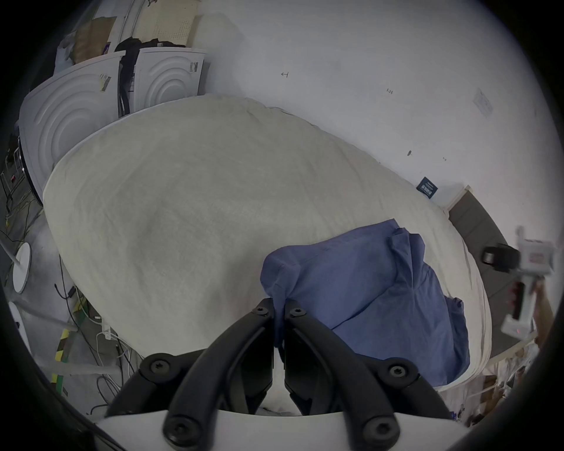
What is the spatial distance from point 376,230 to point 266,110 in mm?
846

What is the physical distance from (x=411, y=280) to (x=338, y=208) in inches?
9.19

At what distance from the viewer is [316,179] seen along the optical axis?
0.416 m

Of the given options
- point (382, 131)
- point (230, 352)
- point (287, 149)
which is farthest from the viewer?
point (382, 131)

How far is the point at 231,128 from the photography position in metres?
0.472

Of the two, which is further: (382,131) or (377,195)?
(382,131)

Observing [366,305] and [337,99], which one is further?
[337,99]

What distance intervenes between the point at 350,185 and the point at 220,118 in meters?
0.516

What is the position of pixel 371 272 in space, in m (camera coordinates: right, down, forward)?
(0.167, 0.087, 0.277)

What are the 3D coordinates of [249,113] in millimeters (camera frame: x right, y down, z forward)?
(-150, -526, 657)

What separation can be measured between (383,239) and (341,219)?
4.60 inches

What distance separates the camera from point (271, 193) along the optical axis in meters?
0.326

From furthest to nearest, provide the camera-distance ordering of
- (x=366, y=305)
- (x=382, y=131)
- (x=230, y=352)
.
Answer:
(x=382, y=131) > (x=366, y=305) > (x=230, y=352)

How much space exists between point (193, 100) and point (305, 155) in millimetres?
685

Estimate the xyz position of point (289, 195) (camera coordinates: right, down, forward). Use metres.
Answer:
(0.016, -0.064, 0.339)

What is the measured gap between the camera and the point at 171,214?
226mm

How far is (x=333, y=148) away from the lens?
685mm

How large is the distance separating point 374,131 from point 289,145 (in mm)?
772

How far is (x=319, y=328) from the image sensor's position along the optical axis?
0.070 meters

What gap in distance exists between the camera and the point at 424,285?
0.302 meters

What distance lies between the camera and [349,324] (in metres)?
0.208

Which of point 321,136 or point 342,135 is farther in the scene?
point 342,135

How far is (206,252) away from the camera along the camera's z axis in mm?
211
